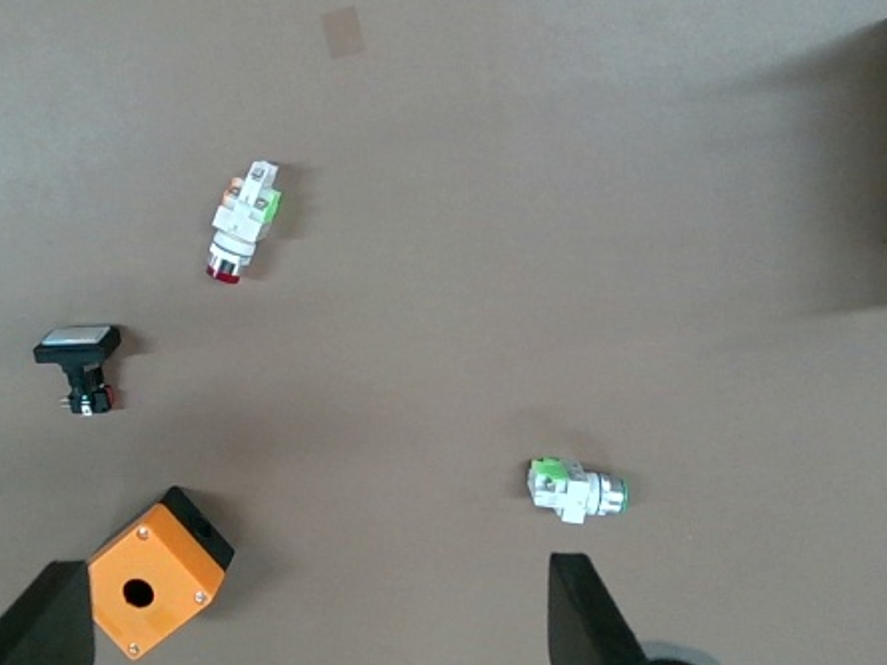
Input: Determine whether the white-green part without red cap located at (576, 490) is narrower than 0.057 metres. Reply YES or NO.
Output: YES
Input: How big is the white-green part without red cap located at (576, 490) along its longest side, in m? Round it.
Output: 0.07 metres
Input: What distance is the orange box located at (154, 572) from the camera at, in m? Round it.
Output: 0.51 metres
Input: I need the actual distance from the white-green part without red cap located at (576, 490) to the small black button located at (80, 358), not the on-screen one. (in m) Round it.
Output: 0.34 metres
